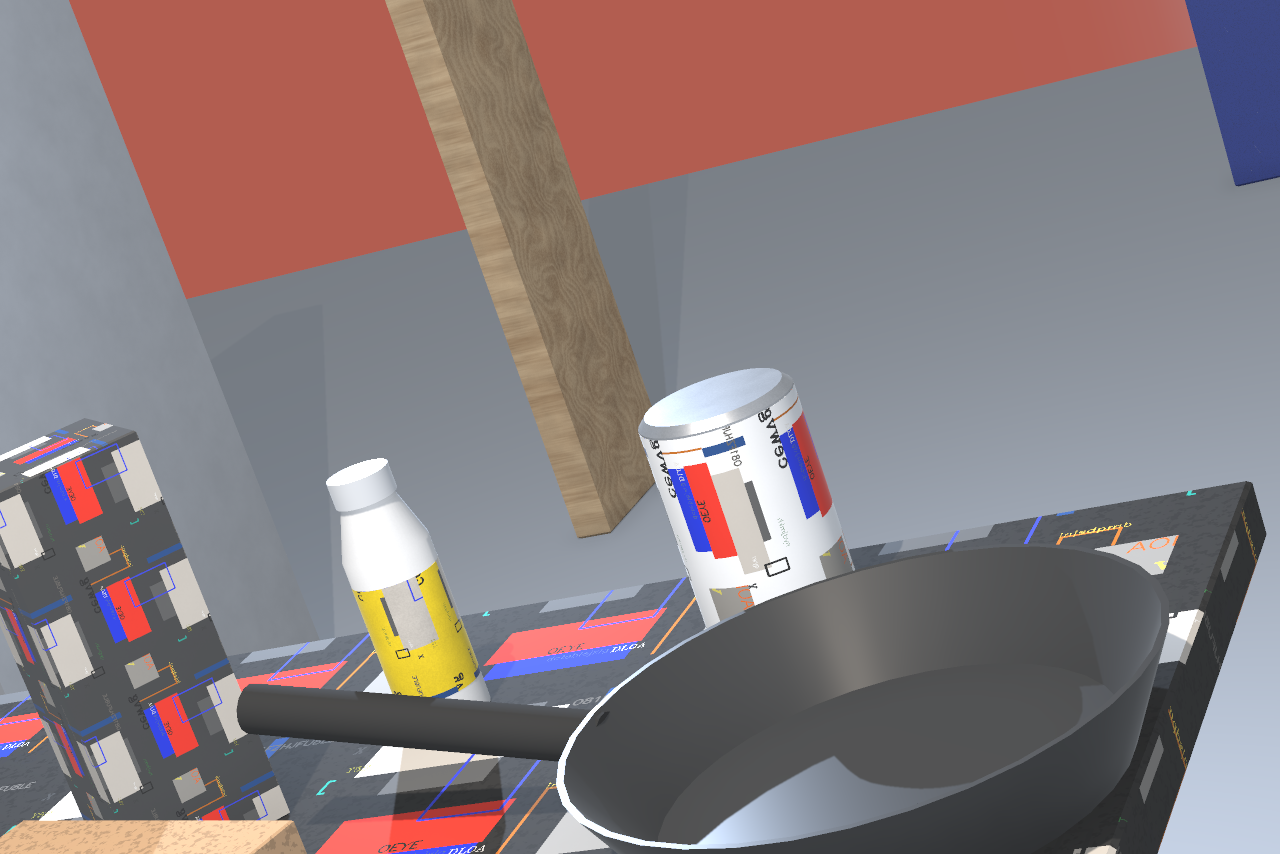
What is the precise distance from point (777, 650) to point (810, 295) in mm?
3375

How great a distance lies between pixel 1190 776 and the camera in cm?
229.8

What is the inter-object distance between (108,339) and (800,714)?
6.859ft

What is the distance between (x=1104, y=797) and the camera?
2.973ft

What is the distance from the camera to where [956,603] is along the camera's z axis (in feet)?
3.454

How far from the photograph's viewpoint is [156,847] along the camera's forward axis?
97.2 centimetres

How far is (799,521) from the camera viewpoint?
1138mm

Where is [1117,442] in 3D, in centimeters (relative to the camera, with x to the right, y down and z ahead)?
(60.0, 1.9, 319.7)

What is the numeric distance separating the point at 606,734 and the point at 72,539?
25.2 cm

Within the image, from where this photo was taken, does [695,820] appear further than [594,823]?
Yes

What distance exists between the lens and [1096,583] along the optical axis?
1.000 meters

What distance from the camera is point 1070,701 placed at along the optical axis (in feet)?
3.222

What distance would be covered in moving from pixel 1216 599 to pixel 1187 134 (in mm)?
3701

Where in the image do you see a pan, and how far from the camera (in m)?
(832, 713), 1.045 m

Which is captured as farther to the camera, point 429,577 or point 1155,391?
point 1155,391

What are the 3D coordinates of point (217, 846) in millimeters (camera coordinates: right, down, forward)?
(-158, 157, 953)

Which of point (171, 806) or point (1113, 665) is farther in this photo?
point (171, 806)

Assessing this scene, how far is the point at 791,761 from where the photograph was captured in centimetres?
101.4

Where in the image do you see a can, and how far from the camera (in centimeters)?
(743, 490), 112.7 centimeters
